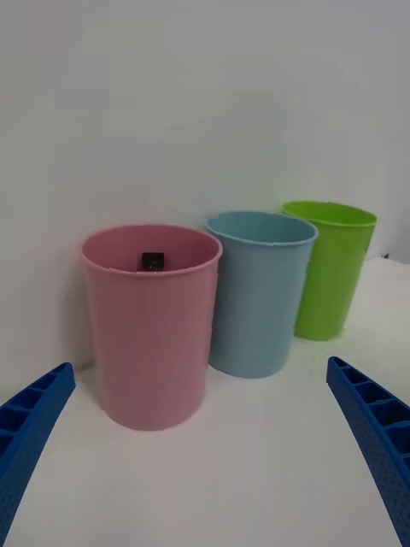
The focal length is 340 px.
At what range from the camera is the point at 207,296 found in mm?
375

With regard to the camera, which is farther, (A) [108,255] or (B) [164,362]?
(A) [108,255]

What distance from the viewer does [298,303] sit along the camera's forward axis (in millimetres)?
501

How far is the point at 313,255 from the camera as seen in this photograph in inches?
21.59

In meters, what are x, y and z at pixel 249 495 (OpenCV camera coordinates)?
(0.049, 0.232, 0.351)

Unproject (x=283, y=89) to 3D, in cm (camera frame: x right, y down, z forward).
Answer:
(12.5, -29.4, 52.6)

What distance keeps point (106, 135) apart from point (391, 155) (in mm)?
693

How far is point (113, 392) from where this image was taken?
0.408m

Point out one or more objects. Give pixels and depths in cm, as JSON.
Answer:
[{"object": "pink bin", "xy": [152, 342], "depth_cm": 36.1}]

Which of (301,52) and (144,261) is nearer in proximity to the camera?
(144,261)

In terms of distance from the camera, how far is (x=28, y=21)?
32.0cm

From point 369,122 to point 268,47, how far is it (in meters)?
0.323

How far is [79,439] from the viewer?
0.404m

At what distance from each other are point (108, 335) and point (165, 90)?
1.016ft

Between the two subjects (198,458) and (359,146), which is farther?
(359,146)

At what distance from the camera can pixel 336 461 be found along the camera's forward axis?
387mm

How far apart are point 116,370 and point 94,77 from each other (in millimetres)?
332

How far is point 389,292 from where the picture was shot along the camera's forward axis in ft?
2.610
